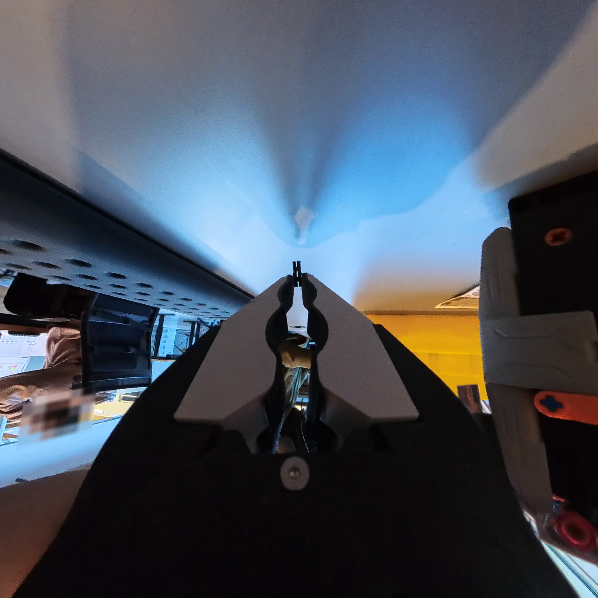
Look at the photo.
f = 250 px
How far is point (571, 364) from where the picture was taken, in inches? 3.0
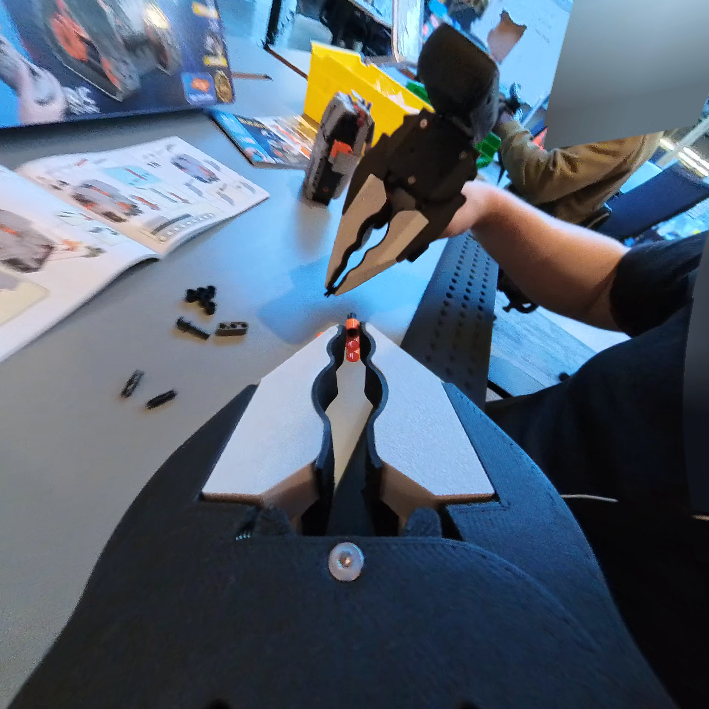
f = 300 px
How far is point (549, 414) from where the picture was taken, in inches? 10.2
